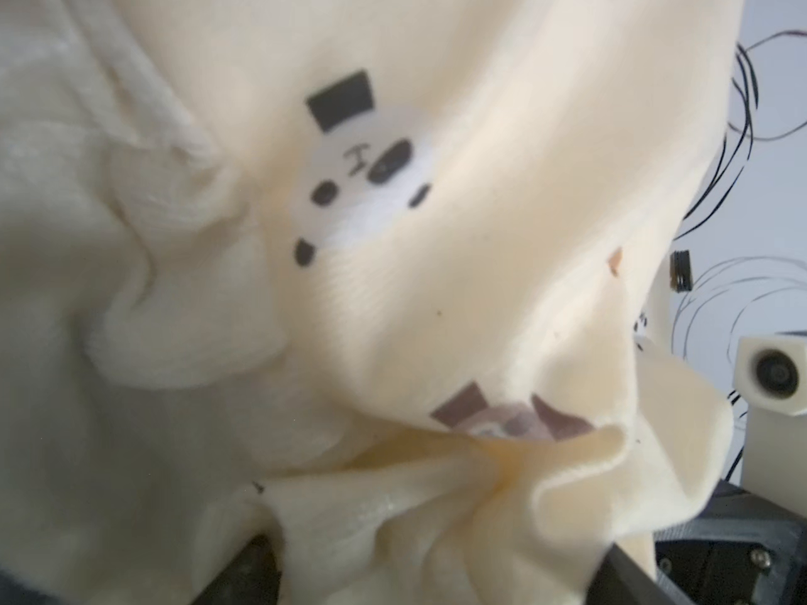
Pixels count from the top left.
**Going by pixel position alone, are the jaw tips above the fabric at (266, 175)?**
Nope.

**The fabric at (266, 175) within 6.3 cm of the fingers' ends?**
Nope.

